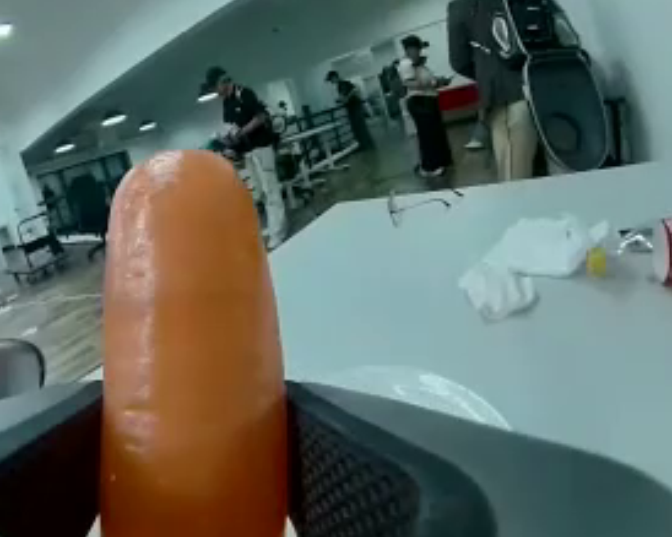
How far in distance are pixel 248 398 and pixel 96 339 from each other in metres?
2.545

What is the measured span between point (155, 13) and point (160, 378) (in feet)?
12.374

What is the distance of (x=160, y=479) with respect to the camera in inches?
2.92

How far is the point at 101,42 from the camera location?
2.972m

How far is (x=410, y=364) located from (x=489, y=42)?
55.56 inches

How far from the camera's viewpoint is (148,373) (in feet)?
0.245

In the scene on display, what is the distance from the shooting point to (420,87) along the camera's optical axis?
129.57 inches

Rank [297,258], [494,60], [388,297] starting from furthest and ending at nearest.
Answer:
[494,60]
[297,258]
[388,297]

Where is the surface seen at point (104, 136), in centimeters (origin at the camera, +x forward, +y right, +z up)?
(393.1, -290.9, 168.1)

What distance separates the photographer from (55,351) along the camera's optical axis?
1996 mm

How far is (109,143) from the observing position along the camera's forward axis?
13.043ft

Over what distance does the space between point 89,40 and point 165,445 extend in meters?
4.705

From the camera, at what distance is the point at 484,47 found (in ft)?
4.370

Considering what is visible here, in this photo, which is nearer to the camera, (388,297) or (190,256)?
(190,256)

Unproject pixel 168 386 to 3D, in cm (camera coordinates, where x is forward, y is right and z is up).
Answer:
(7.5, -3.4, -2.7)

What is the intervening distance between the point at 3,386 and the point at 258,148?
2919 millimetres

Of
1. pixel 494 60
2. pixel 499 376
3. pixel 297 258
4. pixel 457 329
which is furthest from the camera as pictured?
pixel 494 60

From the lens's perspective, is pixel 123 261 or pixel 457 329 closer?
pixel 123 261

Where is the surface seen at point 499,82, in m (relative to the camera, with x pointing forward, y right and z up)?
(1.344, 0.652, 0.655)

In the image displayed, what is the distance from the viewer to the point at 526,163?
1449 mm

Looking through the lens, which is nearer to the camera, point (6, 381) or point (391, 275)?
point (6, 381)

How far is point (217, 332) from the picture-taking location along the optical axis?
0.268ft

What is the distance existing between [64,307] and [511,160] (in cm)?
326.6
